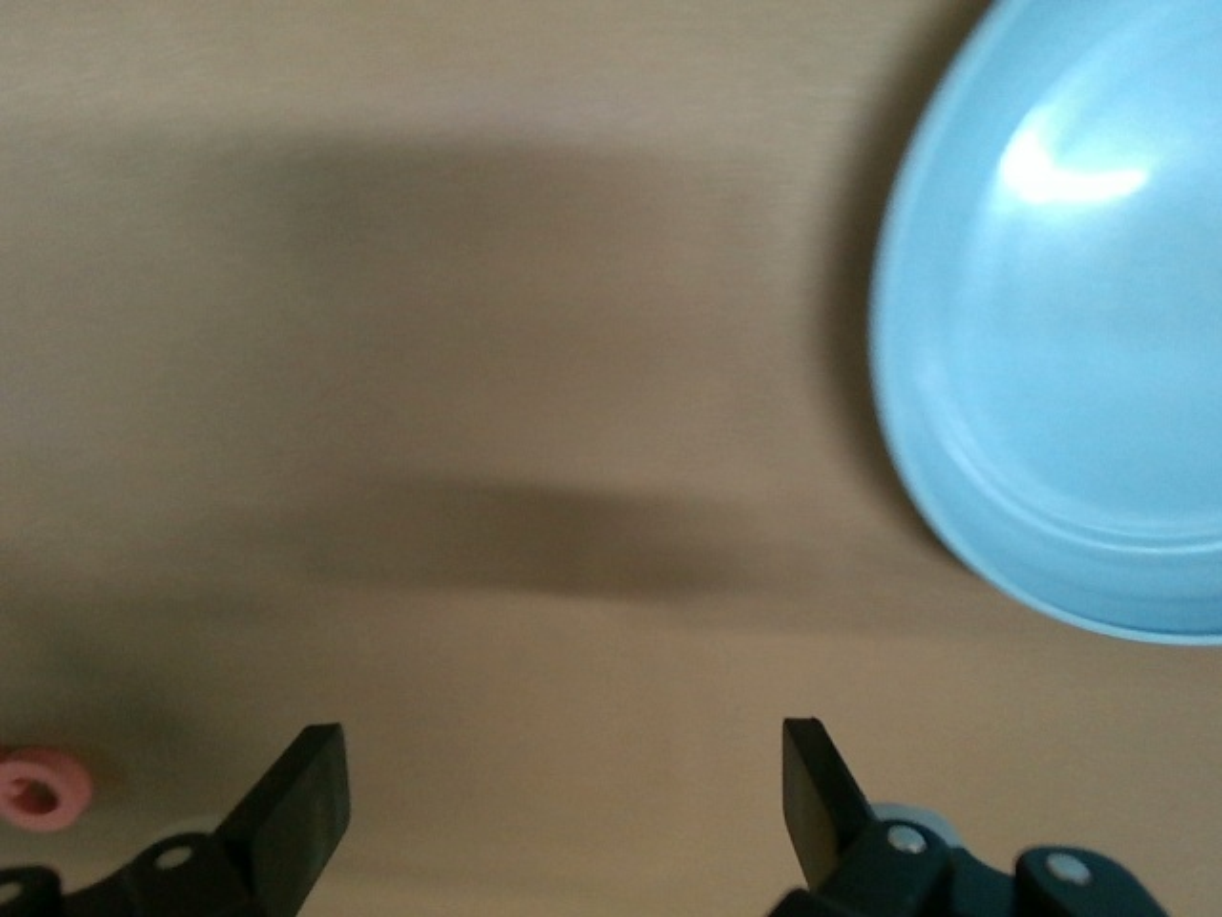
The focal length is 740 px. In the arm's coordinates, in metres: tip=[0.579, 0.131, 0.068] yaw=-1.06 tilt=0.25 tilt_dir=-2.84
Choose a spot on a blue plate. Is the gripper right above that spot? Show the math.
Blue plate: pixel (1045, 314)
Going straight down, the gripper lands at: (590, 571)
Offset right in the image ~ 0.122 m
Offset up in the image ~ 0.081 m
Image right, in the arm's axes = (cos(yaw), sin(yaw)) = (cos(-1.06), sin(-1.06)) = (0.489, -0.872)
Image up, in the arm's axes = (-sin(yaw), cos(yaw)) = (0.872, 0.489)
Move = offset right * image right + offset up * image up = 0.122 * (0.489, -0.872) + 0.081 * (0.872, 0.489) = (0.130, -0.067) m
Goal = tip + move = (0.579, 0.131) + (0.130, -0.067) = (0.709, 0.064) m
Distance to move = sqrt(0.130**2 + (-0.067)**2) = 0.146 m
Lined up (within 0.02 m)? 0.146 >= 0.02, so no
